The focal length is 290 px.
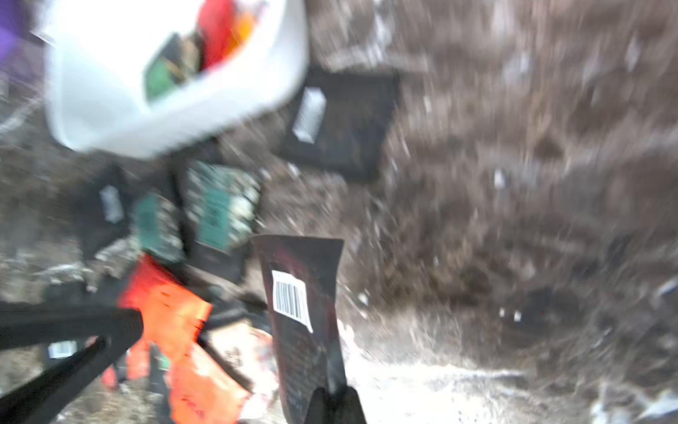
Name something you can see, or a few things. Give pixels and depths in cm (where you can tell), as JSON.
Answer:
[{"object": "white barcode label", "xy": [301, 315]}, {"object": "brown marble-pattern table", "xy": [550, 187], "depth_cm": 18.1}]

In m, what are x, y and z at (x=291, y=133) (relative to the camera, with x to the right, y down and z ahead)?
(-0.040, -0.060, 0.248)

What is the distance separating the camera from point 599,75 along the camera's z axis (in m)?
0.182

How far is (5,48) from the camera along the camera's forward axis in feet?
1.419

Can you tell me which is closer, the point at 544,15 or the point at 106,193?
the point at 544,15

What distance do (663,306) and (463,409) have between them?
117 mm

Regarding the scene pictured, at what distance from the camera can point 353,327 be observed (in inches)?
8.20

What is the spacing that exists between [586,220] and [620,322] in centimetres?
5.4

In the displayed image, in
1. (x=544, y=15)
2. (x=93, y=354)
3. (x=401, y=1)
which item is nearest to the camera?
(x=93, y=354)

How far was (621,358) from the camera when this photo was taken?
0.158 meters

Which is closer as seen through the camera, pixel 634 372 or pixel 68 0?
pixel 634 372

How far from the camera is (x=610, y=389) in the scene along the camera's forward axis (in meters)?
0.157

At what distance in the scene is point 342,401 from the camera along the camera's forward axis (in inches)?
3.08

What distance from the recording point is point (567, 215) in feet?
0.578

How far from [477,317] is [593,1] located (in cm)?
19.2

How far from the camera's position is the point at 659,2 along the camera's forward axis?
0.177 metres

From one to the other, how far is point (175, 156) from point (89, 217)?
136mm

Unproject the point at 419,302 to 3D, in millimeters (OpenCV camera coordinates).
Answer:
(53, 57, 196)
